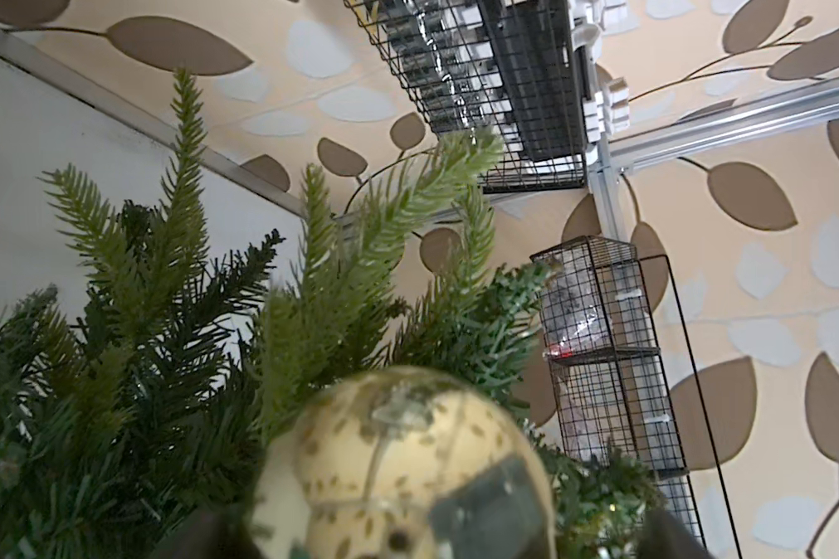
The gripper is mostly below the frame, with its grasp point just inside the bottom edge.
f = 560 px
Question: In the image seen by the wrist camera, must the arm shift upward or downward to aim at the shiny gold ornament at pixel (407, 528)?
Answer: Up

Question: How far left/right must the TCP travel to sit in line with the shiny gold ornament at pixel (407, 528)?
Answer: Left by 0.4 cm

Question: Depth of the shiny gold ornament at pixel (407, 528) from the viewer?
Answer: ~7.0 cm

